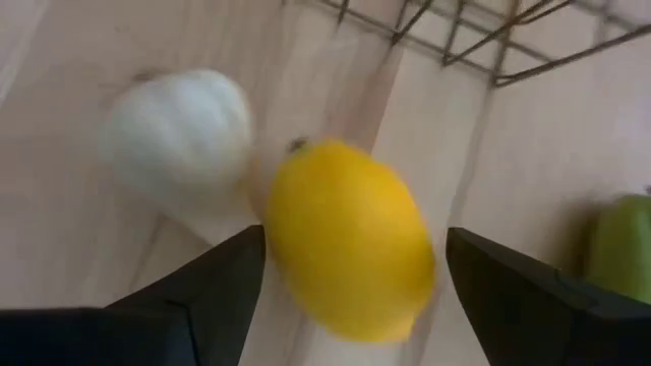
The off-center distance of the yellow lemon at (348, 255) from the gripper centerline is 0.2 in left.
